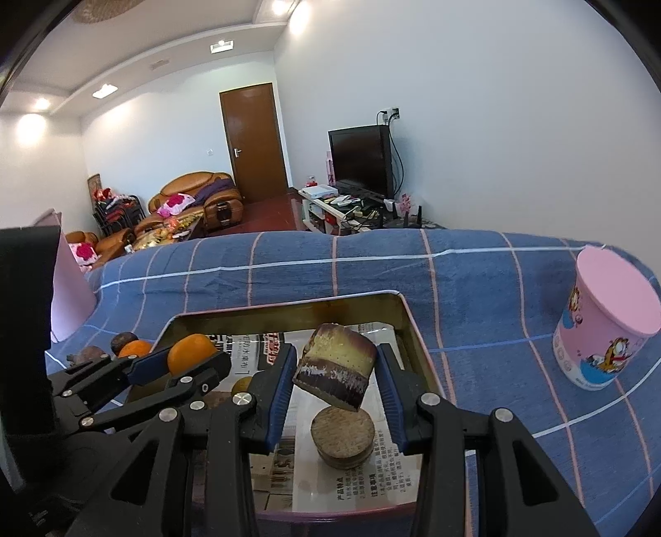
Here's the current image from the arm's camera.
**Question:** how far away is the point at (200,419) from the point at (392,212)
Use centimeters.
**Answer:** 135.3

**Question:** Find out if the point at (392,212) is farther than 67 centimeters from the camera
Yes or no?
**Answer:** yes

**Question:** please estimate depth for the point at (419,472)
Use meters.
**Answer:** 0.110

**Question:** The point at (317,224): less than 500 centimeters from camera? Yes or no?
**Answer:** yes

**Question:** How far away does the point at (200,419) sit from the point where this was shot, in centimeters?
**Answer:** 6.7

